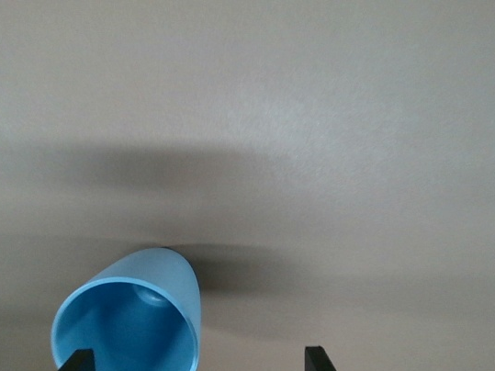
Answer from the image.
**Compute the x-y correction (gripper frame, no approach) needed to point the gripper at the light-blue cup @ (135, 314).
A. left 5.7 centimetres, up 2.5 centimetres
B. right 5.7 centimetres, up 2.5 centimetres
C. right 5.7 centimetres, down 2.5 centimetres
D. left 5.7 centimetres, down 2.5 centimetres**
D

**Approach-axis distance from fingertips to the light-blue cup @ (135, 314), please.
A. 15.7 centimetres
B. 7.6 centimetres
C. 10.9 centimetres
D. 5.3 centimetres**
C

